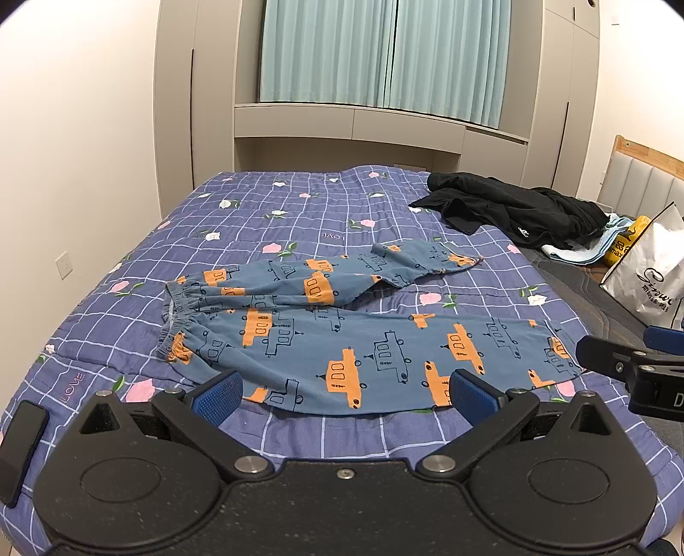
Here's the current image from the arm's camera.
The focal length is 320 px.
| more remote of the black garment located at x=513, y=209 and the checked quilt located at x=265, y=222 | The black garment. |
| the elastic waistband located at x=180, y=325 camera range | 42.8 cm. |
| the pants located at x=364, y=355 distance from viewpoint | 43.3 cm. |
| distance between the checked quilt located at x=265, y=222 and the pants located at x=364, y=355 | 53.0 cm. |
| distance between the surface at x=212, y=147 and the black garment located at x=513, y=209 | 165.7 cm. |
